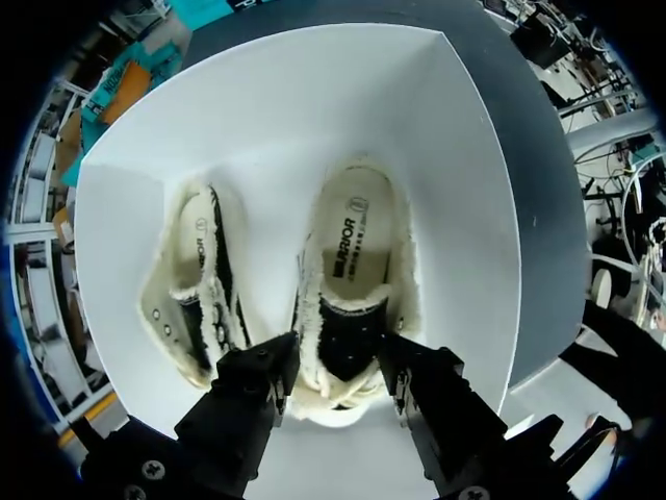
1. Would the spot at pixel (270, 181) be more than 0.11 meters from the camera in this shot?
Yes.
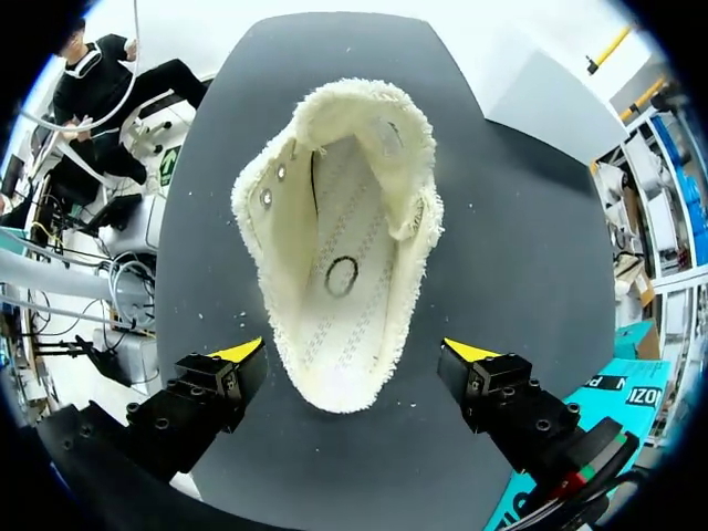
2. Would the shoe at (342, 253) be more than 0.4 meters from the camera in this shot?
No.
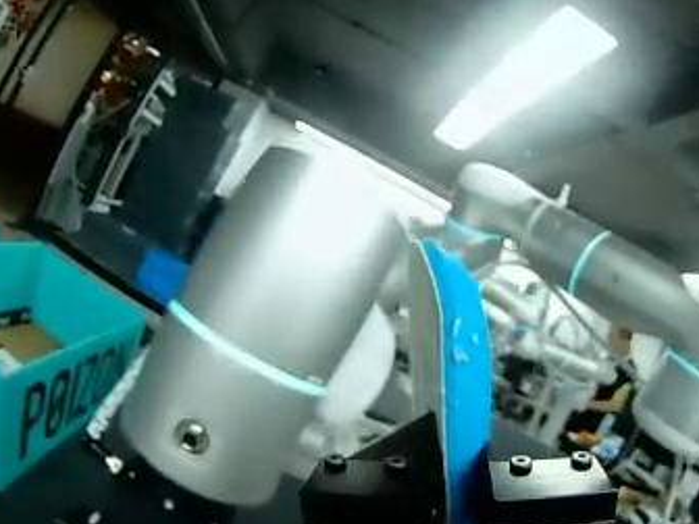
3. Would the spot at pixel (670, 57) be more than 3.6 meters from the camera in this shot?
No.
